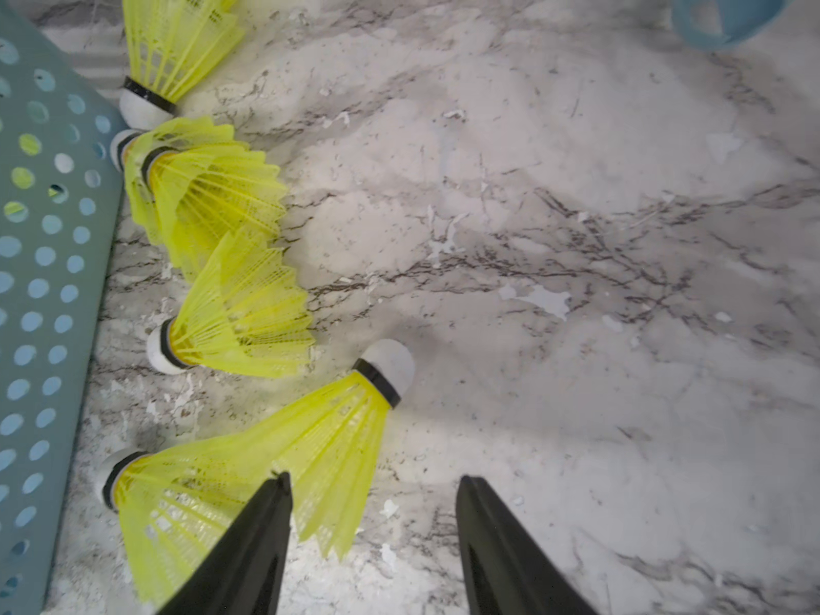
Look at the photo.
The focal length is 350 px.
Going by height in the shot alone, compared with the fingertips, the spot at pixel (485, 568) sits lower.
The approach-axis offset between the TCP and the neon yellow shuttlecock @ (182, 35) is 16 cm.
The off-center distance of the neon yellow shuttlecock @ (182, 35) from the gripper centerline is 10 cm to the left.
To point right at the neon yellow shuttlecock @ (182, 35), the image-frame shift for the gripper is up.
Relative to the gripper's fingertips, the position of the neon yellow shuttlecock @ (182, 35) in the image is higher.
